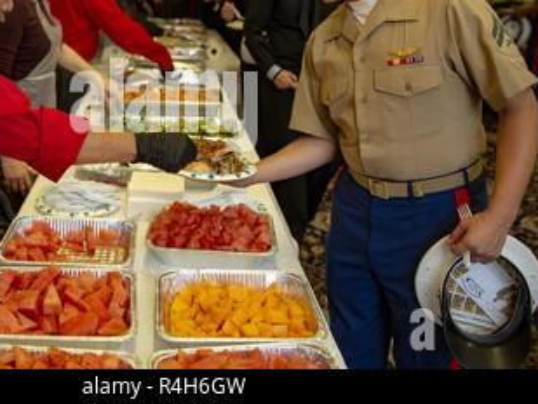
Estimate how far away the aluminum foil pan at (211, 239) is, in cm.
155.9
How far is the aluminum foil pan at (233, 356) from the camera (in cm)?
122.1
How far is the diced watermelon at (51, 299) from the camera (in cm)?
132.8
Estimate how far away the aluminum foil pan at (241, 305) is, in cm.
146.2
